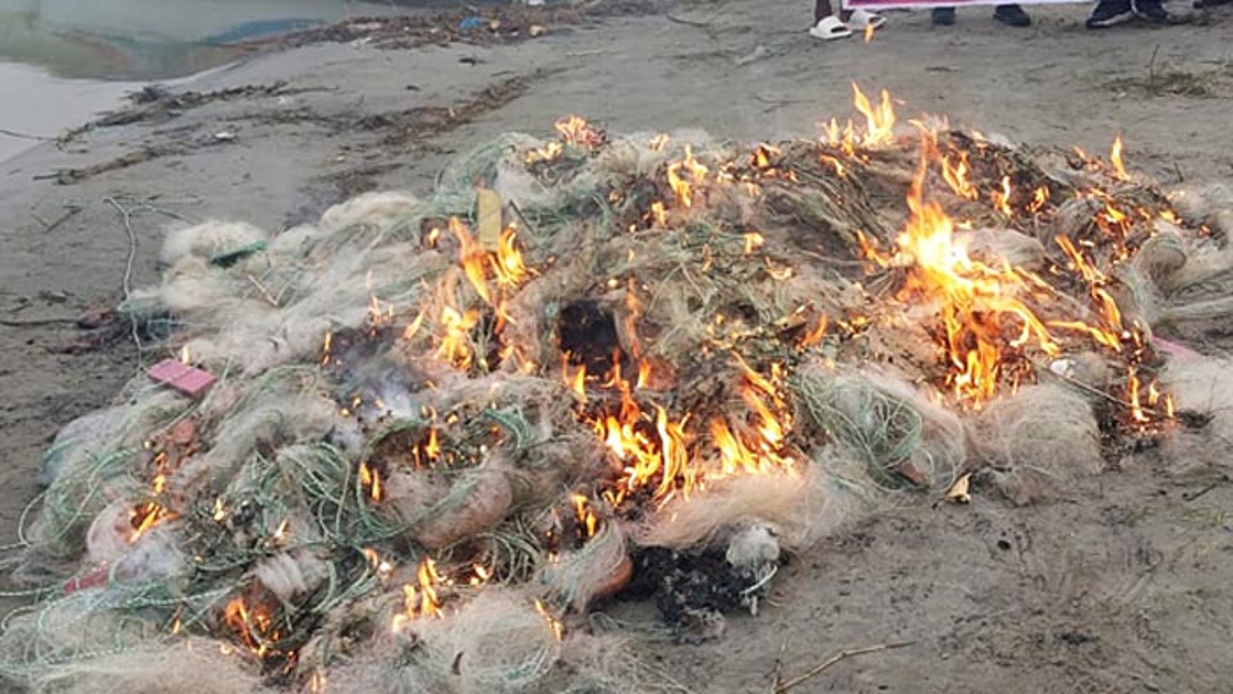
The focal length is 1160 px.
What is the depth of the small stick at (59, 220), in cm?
804.7
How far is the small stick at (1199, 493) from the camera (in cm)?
377.8
